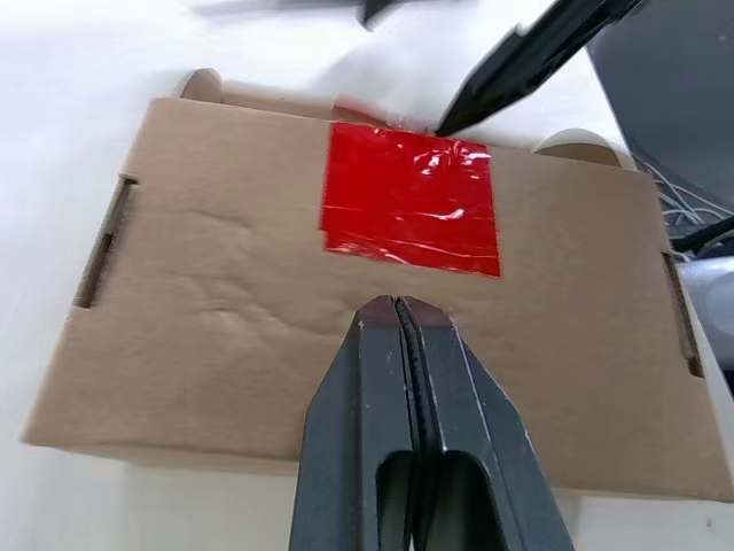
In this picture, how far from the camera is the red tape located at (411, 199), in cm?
11.4 cm
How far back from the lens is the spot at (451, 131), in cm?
17.4 cm
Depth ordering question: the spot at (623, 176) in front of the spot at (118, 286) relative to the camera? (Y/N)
N
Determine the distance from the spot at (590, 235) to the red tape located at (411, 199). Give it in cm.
4.8 cm
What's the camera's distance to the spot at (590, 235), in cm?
11.6 cm
